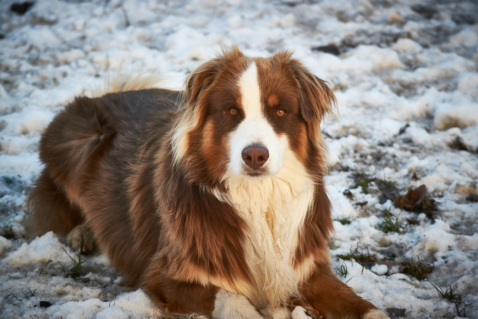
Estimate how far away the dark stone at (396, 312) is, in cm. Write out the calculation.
Edge pixels: (387, 310), (404, 311)
Actual span: about 12.6 cm
Span in the image = sqrt((404 - 387)^2 + (311 - 310)^2) = 17 px
Focal length: about 400 px
Depth = focal length * actual span / span in the image = 400 * 12.6 / 17 = 296.5 cm
